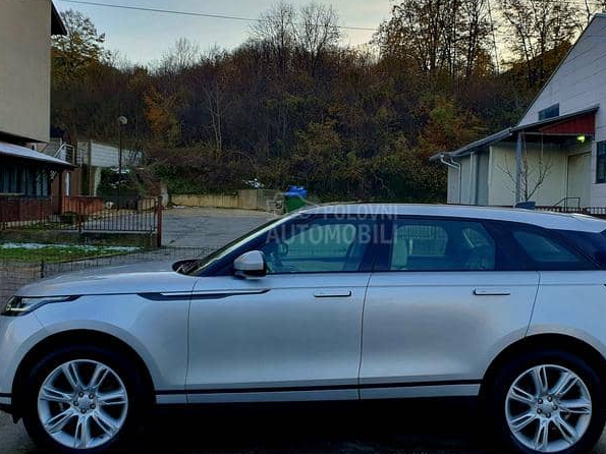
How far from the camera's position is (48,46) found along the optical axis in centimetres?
2867

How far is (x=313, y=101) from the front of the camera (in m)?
42.0

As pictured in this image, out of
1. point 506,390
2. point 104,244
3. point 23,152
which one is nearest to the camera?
point 506,390

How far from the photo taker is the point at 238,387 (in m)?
3.93

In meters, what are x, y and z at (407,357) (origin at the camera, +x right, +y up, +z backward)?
(0.67, -0.83, -3.94)

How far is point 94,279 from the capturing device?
4.19m

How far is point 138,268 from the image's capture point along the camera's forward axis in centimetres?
454

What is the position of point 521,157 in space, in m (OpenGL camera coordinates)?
(7.98, 2.54, -22.36)

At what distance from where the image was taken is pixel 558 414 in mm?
3948

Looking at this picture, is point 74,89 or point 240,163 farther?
point 74,89

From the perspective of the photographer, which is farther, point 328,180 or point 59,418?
point 328,180

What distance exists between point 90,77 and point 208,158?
54.0 ft

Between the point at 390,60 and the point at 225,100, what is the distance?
1214 cm

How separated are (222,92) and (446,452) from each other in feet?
138

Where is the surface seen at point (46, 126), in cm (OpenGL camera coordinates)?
(-1180, 463, -2922)

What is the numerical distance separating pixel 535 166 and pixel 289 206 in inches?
458

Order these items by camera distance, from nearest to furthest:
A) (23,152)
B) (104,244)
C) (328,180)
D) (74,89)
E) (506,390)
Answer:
(506,390) < (104,244) < (23,152) < (328,180) < (74,89)

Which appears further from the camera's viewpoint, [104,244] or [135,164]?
[135,164]

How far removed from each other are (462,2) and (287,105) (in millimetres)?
15229

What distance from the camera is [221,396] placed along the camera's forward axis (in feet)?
12.9

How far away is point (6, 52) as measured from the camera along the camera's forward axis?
82.0 ft

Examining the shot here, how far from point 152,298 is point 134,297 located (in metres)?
0.11

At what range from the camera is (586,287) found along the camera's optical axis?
3978 millimetres
